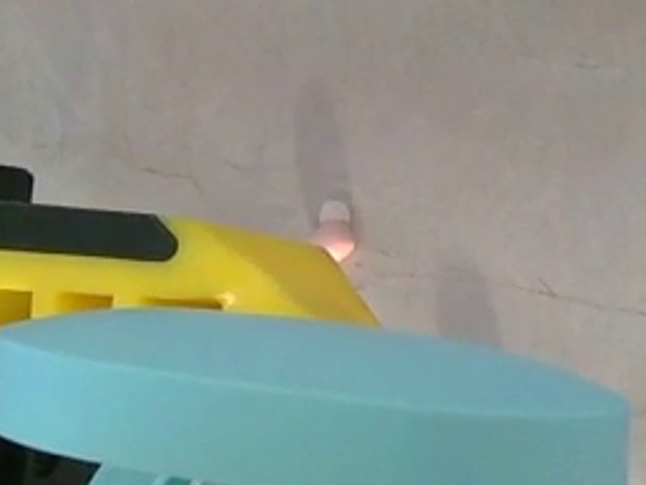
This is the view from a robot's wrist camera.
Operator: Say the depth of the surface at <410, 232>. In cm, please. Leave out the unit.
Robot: 37.1
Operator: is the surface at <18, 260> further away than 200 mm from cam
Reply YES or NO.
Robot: NO.
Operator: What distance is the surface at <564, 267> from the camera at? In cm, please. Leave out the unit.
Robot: 33.9
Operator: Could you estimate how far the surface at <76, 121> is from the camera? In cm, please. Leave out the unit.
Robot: 46.5
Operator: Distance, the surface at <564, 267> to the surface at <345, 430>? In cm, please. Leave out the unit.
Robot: 27.9
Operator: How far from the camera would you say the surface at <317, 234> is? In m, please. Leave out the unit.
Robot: 0.385
